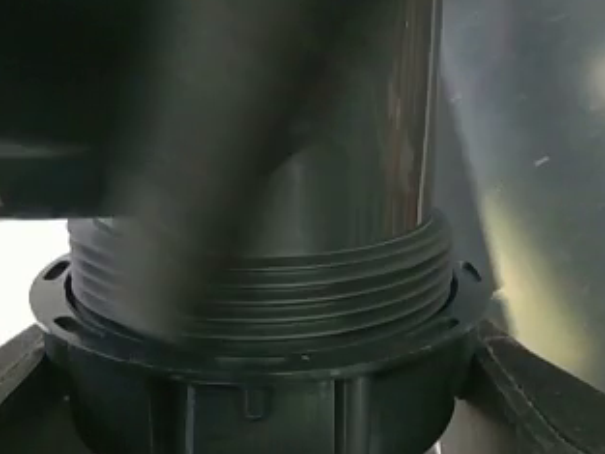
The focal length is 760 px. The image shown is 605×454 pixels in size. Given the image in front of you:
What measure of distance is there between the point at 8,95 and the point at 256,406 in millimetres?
46

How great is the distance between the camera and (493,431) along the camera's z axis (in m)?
0.099

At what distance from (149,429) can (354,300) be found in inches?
1.21

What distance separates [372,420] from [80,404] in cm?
4.0

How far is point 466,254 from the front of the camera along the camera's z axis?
0.494 metres

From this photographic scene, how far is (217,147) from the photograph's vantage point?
3.49 inches

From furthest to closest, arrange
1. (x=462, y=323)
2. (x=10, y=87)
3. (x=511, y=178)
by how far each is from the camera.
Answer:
(x=511, y=178)
(x=462, y=323)
(x=10, y=87)

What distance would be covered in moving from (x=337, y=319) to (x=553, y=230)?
0.438m

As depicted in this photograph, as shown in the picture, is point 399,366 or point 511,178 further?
point 511,178

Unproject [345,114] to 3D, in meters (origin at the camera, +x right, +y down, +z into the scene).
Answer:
(0.005, -0.013, 0.089)

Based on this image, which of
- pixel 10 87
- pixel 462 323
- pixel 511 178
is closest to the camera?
pixel 10 87

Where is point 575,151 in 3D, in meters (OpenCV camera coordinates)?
(0.185, -0.051, 0.511)

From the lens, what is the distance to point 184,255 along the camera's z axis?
0.093 metres

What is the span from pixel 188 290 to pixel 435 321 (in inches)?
1.35

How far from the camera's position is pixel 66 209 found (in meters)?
0.093

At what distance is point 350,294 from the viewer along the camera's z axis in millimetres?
95

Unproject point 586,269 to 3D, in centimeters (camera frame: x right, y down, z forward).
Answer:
(18.8, 2.8, 49.9)

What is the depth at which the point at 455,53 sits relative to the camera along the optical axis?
516 mm

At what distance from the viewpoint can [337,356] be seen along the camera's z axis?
0.304 ft

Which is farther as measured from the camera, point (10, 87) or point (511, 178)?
point (511, 178)

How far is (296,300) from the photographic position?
9.3 centimetres

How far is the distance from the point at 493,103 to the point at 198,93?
45.5cm

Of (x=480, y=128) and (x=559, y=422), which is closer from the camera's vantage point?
(x=559, y=422)
